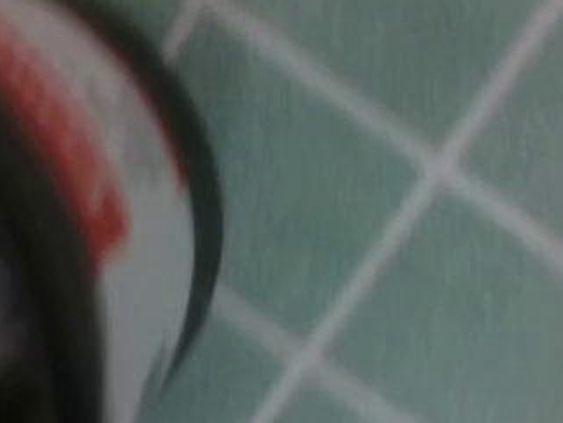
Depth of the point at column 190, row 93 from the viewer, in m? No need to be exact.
0.20 metres
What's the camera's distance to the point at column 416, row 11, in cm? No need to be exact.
19 centimetres
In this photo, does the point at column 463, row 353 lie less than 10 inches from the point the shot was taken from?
Yes
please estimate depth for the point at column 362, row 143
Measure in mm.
195 millimetres
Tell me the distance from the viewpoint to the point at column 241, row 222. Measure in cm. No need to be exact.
20 centimetres
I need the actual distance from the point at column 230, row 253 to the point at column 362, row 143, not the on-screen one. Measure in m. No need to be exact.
0.03 metres
